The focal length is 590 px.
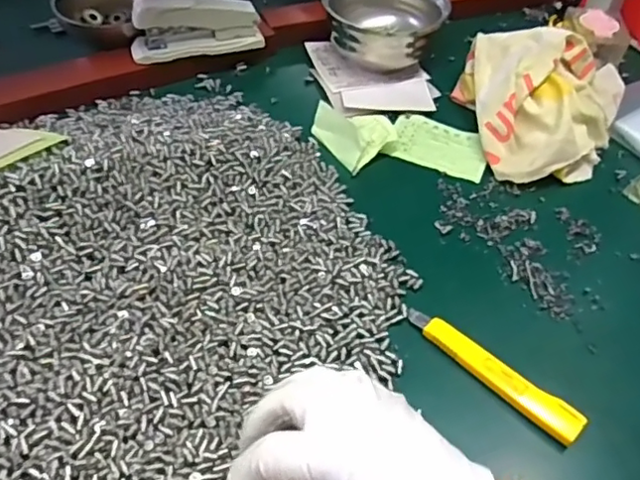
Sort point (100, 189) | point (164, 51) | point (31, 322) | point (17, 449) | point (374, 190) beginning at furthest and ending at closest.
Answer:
1. point (164, 51)
2. point (374, 190)
3. point (100, 189)
4. point (31, 322)
5. point (17, 449)

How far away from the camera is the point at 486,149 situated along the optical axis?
521 millimetres

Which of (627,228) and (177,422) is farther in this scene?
(627,228)

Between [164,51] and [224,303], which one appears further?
[164,51]

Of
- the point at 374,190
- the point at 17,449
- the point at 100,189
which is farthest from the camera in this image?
the point at 374,190

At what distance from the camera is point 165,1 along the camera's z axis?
1.777 ft

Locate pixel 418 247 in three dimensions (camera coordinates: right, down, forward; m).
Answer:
(0.076, 0.006, 0.456)

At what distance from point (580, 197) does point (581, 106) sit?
3.13 inches

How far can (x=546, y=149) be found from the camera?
48.8 cm

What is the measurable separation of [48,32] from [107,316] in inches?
15.48

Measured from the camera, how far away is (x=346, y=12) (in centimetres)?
60.1

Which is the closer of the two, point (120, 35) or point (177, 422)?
point (177, 422)

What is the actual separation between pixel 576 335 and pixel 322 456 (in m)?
0.24

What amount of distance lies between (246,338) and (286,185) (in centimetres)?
14.1

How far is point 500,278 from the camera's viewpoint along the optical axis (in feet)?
1.45

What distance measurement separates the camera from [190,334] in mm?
390

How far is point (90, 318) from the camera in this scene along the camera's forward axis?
15.64 inches

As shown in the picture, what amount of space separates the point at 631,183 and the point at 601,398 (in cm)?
21.9

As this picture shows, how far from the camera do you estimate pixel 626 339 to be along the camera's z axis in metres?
0.41

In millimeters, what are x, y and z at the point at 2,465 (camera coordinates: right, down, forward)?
(-172, 122, 326)

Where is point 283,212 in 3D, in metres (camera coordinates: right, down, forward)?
(-0.029, -0.022, 0.467)

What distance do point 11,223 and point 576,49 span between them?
48.9 cm

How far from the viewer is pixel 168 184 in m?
0.46
